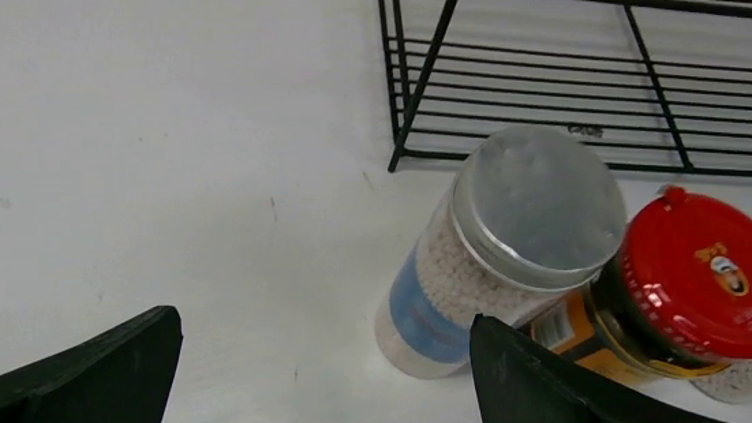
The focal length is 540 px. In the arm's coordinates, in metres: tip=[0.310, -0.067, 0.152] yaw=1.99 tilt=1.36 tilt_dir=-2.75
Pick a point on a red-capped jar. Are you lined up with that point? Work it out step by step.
Red-capped jar: pixel (685, 291)
Where the gripper would land if lowered straight down: (292, 421)
Gap right in the image ≈ 0.128 m
Gap up in the image ≈ 0.023 m
Image right, in the arm's axes = (cos(yaw), sin(yaw)) = (cos(1.99), sin(1.99)) = (-0.407, 0.913)
Image up, in the arm's axes = (-sin(yaw), cos(yaw)) = (-0.913, -0.407)
Move = gap right × image right + gap up × image up = 0.128 × (-0.407, 0.913) + 0.023 × (-0.913, -0.407) = (-0.073, 0.108) m
New position = tip + move = (0.310, -0.067) + (-0.073, 0.108) = (0.237, 0.041) m
Distance to move = √((-0.073)² + 0.108²) = 0.130 m
Lined up (within 0.02 m)? 0.130 ≥ 0.02, so no
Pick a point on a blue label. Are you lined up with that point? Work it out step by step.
Blue label: pixel (429, 317)
Where the gripper would land if lowered straight down: (292, 421)
Gap right in the image ≈ 0.052 m
Gap up in the image ≈ 0.031 m
Image right, in the arm's axes = (cos(yaw), sin(yaw)) = (cos(1.99), sin(1.99)) = (-0.407, 0.913)
Image up, in the arm's axes = (-sin(yaw), cos(yaw)) = (-0.913, -0.407)
Move = gap right × image right + gap up × image up = 0.052 × (-0.407, 0.913) + 0.031 × (-0.913, -0.407) = (-0.049, 0.035) m
New position = tip + move = (0.310, -0.067) + (-0.049, 0.035) = (0.261, -0.032) m
Distance to move = √((-0.049)² + 0.035²) = 0.060 m
Lined up (within 0.02 m)? 0.060 ≥ 0.02, so no
